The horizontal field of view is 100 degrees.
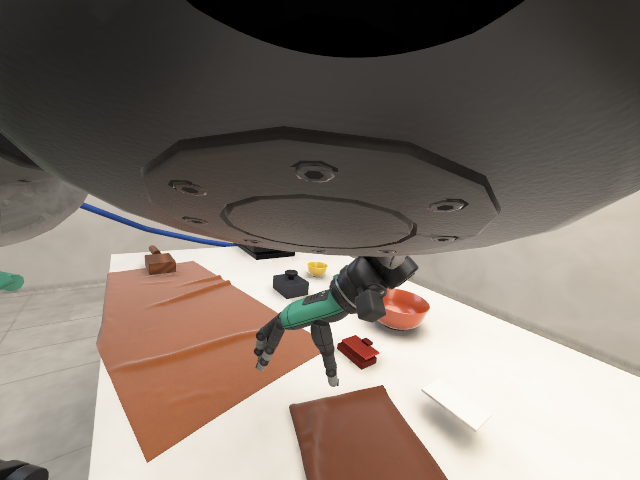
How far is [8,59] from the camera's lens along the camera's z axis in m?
0.019

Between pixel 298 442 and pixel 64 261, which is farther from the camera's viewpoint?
pixel 64 261

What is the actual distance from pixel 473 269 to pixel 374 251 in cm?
331.2

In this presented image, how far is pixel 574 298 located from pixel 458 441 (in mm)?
2639

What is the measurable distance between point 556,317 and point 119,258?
3.251m

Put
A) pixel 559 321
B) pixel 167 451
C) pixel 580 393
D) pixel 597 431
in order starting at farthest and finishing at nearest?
pixel 559 321 → pixel 580 393 → pixel 597 431 → pixel 167 451

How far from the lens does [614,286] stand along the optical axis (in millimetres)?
2080

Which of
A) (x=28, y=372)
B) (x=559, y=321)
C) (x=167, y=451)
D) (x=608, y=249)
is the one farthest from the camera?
(x=559, y=321)

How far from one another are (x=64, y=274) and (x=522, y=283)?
13.823ft

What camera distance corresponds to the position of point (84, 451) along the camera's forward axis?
1082 mm

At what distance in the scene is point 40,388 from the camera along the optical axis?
1.352m

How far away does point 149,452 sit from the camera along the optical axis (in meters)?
0.393

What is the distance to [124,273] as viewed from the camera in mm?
1011

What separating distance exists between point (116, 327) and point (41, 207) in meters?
0.693

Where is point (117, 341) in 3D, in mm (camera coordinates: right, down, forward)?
(-473, 237, 627)

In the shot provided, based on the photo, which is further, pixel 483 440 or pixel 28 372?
pixel 28 372

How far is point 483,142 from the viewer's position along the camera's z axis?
0.024 metres

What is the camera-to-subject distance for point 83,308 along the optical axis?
2.104 m

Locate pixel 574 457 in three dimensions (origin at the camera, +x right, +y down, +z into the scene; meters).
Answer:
(0.427, 0.365, 0.451)

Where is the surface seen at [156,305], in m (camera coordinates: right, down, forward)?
(-0.486, 0.195, 0.800)

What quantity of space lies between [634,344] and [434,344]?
245.2cm

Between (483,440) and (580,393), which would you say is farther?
(580,393)

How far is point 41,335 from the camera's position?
5.726 ft
